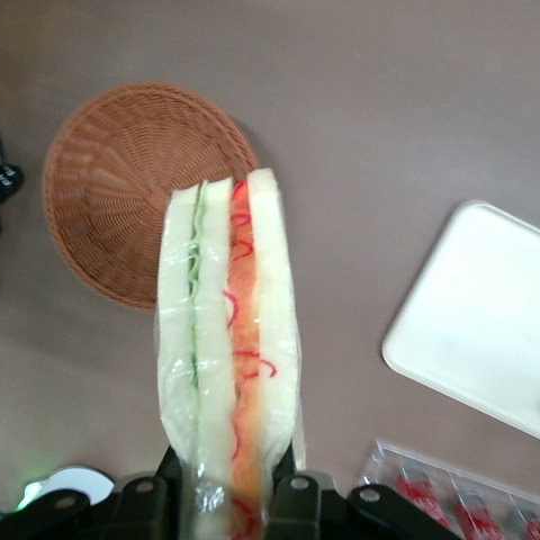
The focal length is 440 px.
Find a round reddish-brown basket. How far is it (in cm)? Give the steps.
Location: (138, 143)
Edge pixels: (71, 267), (197, 94)
Span in pixels = sqrt((197 - 71)**2 + (267 - 94)**2) = 214 px
Real span ~ 28.2 cm
Distance from the camera = focal length * real span / span in pixels = 440 * 28.2 / 214 = 58.0 cm
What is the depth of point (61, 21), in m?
0.574
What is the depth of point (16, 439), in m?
0.699
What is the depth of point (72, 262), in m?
0.582
